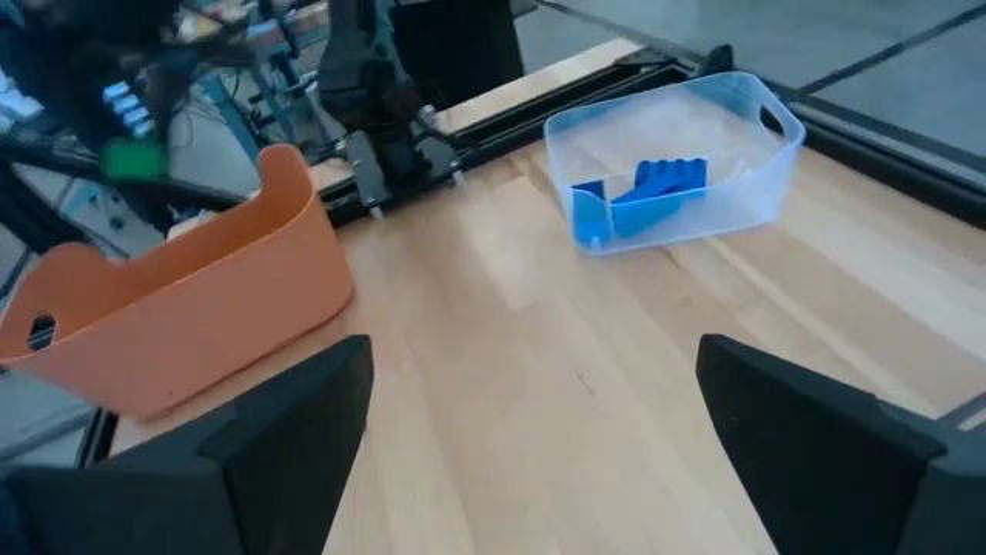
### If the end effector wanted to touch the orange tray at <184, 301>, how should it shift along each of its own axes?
Go 0.243 m to the left, 0.095 m down and 0.248 m forward.

